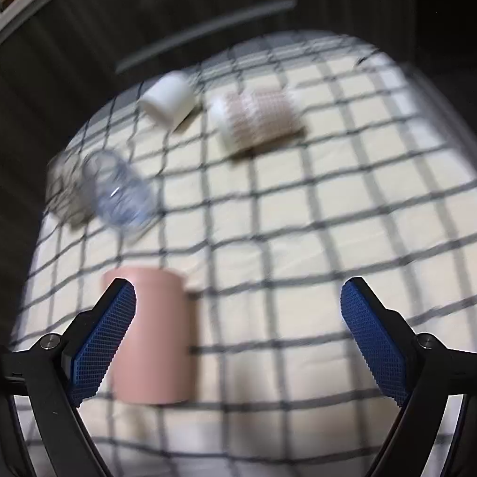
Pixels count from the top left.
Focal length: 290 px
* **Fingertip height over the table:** 11.5 centimetres
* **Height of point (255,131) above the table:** 3.5 centimetres
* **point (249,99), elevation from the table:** 6.0 centimetres
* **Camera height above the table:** 23.8 centimetres
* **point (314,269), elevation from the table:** 0.0 centimetres
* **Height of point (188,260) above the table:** 0.0 centimetres
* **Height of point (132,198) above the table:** 2.7 centimetres
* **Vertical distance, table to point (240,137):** 3.5 centimetres
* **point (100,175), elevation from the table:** 5.3 centimetres
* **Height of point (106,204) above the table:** 4.1 centimetres
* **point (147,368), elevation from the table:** 5.6 centimetres
